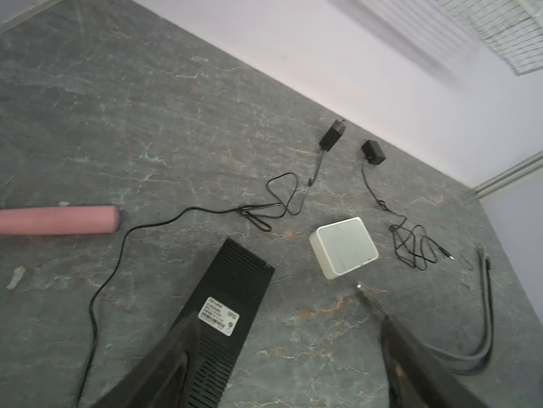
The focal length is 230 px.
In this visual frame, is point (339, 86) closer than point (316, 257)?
No

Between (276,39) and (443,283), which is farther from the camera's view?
(276,39)

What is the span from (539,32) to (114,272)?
0.60 m

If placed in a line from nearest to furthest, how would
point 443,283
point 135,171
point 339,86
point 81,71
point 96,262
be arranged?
1. point 96,262
2. point 135,171
3. point 81,71
4. point 443,283
5. point 339,86

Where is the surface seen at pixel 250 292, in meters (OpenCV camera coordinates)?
(-0.021, 0.089, 0.250)

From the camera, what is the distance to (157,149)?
31.6 cm

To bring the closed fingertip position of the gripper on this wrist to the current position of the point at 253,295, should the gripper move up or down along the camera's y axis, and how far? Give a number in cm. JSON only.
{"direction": "down", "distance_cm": 4.3}

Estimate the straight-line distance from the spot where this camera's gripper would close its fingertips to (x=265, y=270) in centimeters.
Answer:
17.4

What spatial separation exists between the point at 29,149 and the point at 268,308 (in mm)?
303

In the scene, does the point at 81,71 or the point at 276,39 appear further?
the point at 276,39

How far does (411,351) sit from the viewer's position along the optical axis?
7.1 cm

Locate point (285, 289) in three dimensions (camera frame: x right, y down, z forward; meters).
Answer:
(0.019, 0.102, 0.295)

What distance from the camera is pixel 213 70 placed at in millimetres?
447

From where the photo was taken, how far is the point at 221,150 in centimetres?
35.9

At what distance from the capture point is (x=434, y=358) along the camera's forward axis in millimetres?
68

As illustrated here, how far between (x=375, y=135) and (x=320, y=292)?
0.47 m

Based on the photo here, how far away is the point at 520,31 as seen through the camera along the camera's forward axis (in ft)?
1.01

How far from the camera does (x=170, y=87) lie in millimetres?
379

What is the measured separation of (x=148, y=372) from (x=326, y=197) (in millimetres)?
373

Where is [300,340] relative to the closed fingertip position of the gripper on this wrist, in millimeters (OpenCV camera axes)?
(31, 102, 178)

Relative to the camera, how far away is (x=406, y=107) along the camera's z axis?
573 millimetres

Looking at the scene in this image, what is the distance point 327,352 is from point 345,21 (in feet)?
1.82

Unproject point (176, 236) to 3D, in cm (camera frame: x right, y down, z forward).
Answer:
(-10.8, 3.5, 27.2)

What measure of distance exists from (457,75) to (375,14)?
249 millimetres

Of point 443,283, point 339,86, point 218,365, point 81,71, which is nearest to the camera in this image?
point 218,365

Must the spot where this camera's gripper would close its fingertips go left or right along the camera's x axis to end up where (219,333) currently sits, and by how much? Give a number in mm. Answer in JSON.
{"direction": "left", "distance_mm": 53}

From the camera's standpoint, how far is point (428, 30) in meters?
0.45
